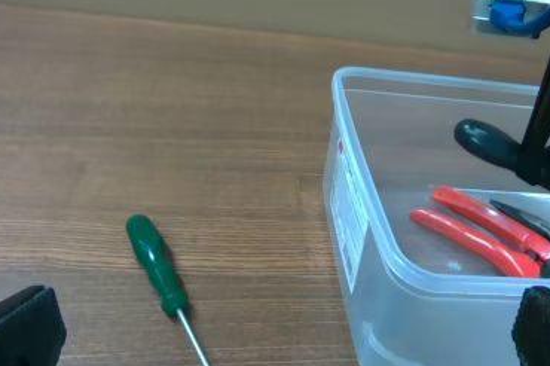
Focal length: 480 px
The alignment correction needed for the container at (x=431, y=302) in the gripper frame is 6.1 centimeters to the right and 8.3 centimeters down.
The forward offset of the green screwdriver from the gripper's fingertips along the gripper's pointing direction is 15.9 centimeters.
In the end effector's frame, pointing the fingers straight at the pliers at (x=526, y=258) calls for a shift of 15.6 centimeters to the right and 14.0 centimeters down.
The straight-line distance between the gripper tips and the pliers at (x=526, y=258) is 27.8 centimeters.
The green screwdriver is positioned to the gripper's left.
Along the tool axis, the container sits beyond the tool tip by 8.6 centimeters.
